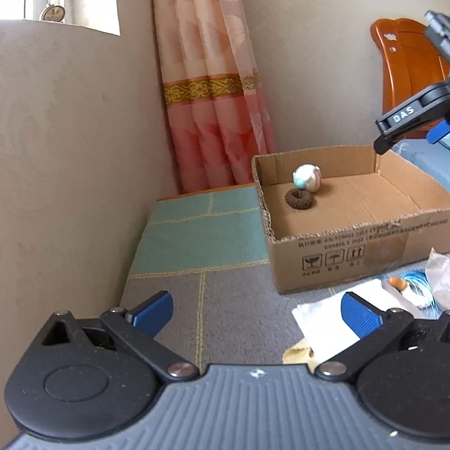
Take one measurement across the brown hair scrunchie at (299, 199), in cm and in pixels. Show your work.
Real size ≈ 4.4 cm
Edges: (285, 196), (313, 202)
Size in pixels = √((313 − 285)² + (202 − 196)²) = 29 px
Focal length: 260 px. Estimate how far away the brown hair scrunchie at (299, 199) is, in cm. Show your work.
Distance from the camera = focal length × real size / size in pixels = 260 × 4.4 / 29 = 39.4 cm
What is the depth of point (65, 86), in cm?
20.9
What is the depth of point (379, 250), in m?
0.257
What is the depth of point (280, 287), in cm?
27.0
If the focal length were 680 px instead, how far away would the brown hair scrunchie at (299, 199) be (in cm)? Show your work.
Distance from the camera = focal length × real size / size in pixels = 680 × 4.4 / 29 = 103.2 cm
